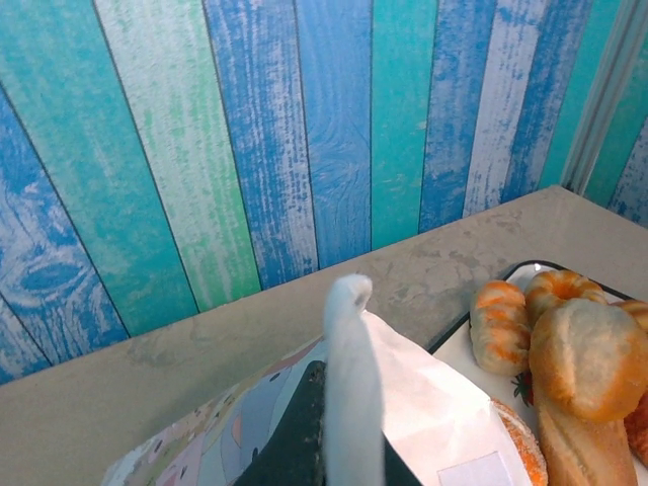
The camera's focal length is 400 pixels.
Input: how far apart the round bun at 587,354 and the ridged roll at 500,326
Give it in cm. Return JSON.
Output: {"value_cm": 10.3}
Input: From where this photo was taken, how far away is the round bun at 587,354, in cm? Return JSON.
Output: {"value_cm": 33.2}
Input: How far off is the ridged roll at 500,326 from whoever took this picture, in cm? Return JSON.
Output: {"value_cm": 43.0}
Input: What's the z-distance of point 144,354 from the camera, in cm? Return JSON.
Output: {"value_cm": 49.0}
Input: depth from camera for point 399,74
Give it in cm. Return JSON.
Output: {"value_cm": 51.3}
Input: Point 624,39 is how far from the camera, in cm? Return JSON.
Output: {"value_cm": 63.1}
Input: How far apart, point to point, are point 179,360 and point 399,74, in cm? Return JSON.
Output: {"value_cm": 45.7}
